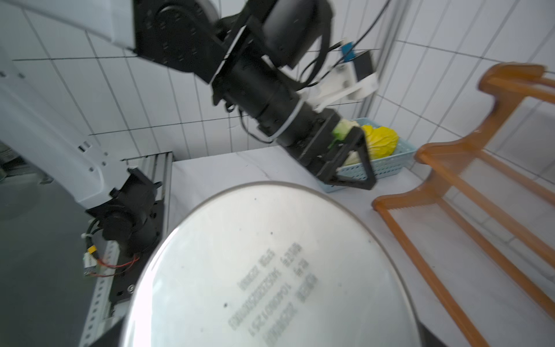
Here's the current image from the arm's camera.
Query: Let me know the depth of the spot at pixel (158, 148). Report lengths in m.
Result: Roughly 0.612m
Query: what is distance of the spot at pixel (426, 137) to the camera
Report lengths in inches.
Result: Roughly 23.1in
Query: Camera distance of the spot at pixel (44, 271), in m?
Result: Roughly 0.349m
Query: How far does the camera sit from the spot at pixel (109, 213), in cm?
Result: Roughly 28.7cm
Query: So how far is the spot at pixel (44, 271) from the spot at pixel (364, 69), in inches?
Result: Roughly 23.4in
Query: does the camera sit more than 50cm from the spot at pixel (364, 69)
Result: No
